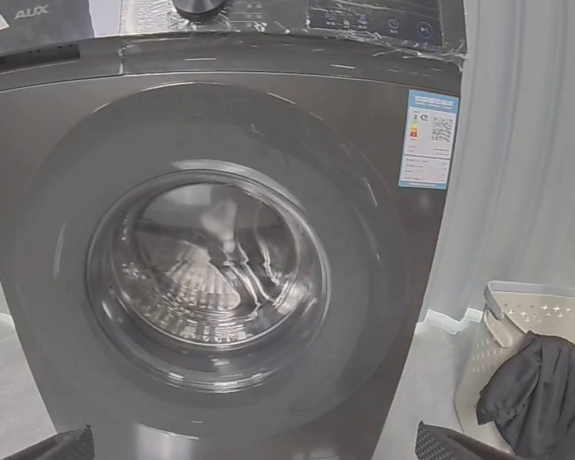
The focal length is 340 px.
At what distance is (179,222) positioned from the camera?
1.327ft

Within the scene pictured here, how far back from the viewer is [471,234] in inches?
44.08

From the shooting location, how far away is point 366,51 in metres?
0.34

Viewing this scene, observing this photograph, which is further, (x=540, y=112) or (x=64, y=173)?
(x=540, y=112)

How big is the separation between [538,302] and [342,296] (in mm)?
683

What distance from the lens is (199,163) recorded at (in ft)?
1.16

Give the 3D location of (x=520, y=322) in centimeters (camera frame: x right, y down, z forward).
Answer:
(60.5, 22.5, 78.6)

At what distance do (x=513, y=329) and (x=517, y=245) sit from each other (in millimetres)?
696

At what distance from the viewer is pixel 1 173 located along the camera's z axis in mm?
331

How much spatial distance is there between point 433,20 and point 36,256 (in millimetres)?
525

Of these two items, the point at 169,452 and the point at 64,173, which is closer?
the point at 64,173

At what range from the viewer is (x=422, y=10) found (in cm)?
33.7

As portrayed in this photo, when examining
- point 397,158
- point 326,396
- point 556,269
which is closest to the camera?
point 397,158

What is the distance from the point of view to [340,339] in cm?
42.3

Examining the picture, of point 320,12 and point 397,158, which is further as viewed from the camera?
point 397,158

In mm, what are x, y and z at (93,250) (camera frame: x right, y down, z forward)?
(-229, 22, 370)

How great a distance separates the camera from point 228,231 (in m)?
0.41

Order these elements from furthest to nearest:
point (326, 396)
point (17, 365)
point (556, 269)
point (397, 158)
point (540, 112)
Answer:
1. point (556, 269)
2. point (540, 112)
3. point (17, 365)
4. point (326, 396)
5. point (397, 158)

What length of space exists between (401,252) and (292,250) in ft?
0.41

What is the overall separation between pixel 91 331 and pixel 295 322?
0.27 meters

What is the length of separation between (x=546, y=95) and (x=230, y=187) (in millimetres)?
1198

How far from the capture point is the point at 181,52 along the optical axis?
31.9 cm

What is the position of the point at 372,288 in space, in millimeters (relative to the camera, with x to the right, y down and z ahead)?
(101, 68, 400)
